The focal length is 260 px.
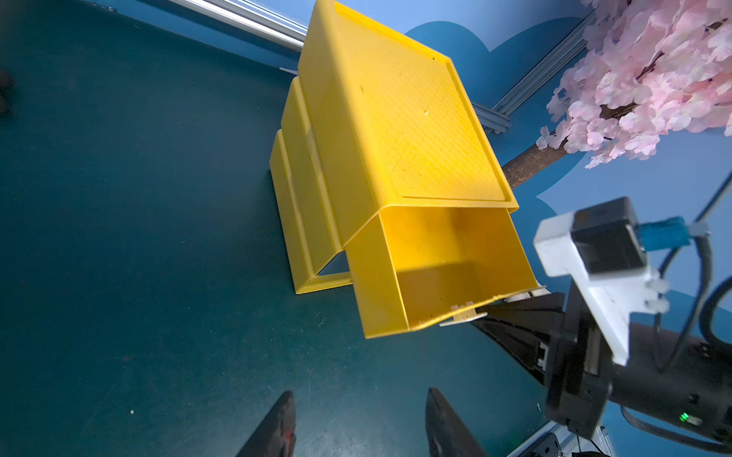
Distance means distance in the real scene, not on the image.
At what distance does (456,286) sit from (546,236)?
0.14 m

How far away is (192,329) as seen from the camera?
0.901 ft

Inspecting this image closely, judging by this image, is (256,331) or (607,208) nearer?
(607,208)

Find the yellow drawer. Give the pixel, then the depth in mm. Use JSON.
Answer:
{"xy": [443, 272], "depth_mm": 290}

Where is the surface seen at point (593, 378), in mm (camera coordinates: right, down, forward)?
(149, 81, 163)

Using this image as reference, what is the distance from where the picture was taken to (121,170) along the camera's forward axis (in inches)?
11.58

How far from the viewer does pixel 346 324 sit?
36.2 cm

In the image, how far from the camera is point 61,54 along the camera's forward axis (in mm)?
307

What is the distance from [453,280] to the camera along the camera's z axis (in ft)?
0.96

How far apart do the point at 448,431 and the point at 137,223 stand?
0.35 meters

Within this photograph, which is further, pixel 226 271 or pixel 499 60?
pixel 499 60

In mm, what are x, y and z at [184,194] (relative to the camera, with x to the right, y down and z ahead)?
(-221, -56, 318)

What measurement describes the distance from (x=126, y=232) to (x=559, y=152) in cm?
66.6

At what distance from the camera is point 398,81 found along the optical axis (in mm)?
236

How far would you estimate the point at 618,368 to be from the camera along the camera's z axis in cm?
16.5

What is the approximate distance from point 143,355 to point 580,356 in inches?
14.60

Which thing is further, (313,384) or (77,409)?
(313,384)

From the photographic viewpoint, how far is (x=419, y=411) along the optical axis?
0.37 m
